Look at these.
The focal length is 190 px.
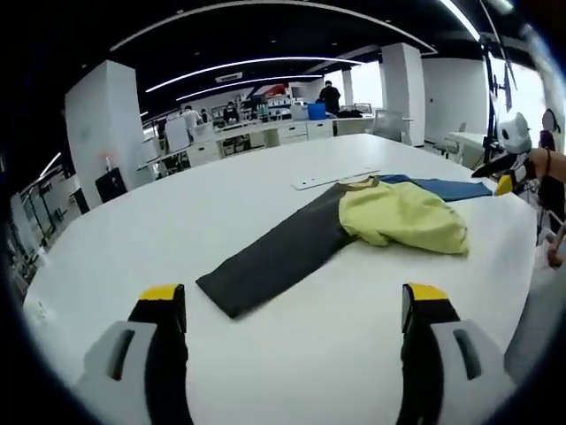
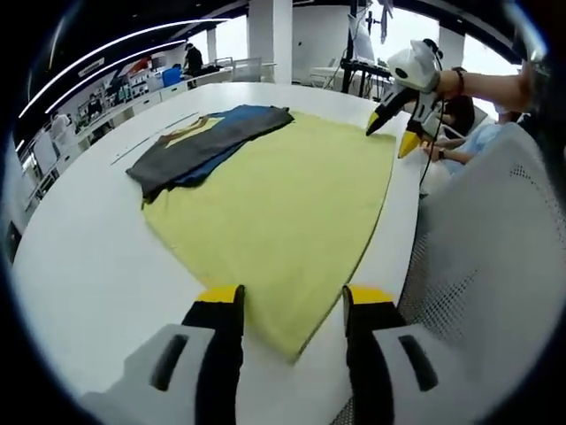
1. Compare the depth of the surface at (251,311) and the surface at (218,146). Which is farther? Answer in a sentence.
The farther one is the surface at (218,146).
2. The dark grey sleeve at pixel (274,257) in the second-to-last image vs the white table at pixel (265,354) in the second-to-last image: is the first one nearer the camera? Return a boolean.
False
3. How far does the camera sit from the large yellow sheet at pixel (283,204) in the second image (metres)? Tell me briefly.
Looks like 0.19 m.
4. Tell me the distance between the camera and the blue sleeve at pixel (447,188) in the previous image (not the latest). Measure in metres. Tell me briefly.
0.41 m from the camera.
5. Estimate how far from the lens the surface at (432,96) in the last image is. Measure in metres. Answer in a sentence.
It's roughly 0.20 m from the lens.
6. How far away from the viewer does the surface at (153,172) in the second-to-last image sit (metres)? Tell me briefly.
Estimated at 2.09 m.
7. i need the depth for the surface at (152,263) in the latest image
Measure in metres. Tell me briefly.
Around 0.14 m.
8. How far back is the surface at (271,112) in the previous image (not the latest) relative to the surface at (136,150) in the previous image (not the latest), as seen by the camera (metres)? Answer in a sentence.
Depth difference is 3.46 m.
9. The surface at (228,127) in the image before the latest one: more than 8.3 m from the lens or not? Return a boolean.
False
